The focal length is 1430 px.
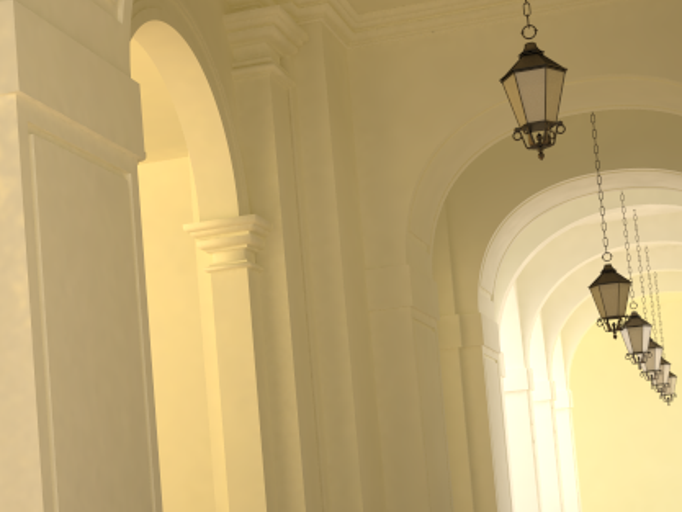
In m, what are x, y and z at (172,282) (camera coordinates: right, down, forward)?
(-2.38, 0.37, 20.14)

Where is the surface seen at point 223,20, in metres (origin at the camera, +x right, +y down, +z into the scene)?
(-1.10, -2.16, 13.42)

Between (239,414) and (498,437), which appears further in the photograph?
(498,437)

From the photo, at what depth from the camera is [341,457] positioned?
533 inches

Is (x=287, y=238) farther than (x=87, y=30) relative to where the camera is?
Yes

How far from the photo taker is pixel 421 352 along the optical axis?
14865 millimetres

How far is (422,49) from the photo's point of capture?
49.1 feet

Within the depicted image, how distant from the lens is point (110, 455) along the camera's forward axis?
692cm

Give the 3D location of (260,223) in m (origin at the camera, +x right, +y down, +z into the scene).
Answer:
(-0.72, -0.29, 12.88)

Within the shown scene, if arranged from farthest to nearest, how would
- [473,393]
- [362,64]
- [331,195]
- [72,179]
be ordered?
[473,393], [362,64], [331,195], [72,179]

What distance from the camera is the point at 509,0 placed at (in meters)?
14.7

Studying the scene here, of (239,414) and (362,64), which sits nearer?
(239,414)

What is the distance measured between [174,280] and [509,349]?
31.6ft

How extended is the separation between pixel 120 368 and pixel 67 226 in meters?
0.82

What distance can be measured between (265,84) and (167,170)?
7203mm

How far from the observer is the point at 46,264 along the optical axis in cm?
653

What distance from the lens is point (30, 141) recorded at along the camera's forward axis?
21.6ft

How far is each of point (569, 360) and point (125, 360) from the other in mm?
28782

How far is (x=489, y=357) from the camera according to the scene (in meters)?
19.6

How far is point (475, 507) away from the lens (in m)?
18.6

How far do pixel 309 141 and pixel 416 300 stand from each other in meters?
2.02

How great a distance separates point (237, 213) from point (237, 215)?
0.01 meters

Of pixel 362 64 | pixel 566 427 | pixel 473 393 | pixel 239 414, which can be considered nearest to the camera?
pixel 239 414
